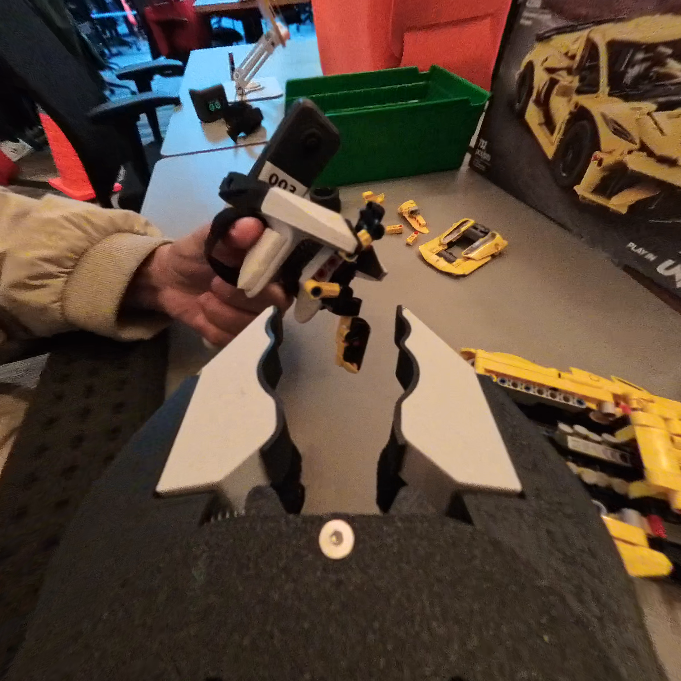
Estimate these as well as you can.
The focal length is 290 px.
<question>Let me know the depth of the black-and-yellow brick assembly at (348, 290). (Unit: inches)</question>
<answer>5.6 inches.</answer>
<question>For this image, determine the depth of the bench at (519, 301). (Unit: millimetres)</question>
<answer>311 millimetres.</answer>
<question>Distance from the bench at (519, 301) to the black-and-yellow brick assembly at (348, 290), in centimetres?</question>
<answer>25.4 centimetres.</answer>
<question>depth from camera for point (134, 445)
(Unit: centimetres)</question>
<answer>7.0 centimetres.</answer>
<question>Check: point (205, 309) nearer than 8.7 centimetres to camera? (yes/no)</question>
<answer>No.</answer>
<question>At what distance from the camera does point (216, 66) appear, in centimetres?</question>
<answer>108.3 centimetres.</answer>
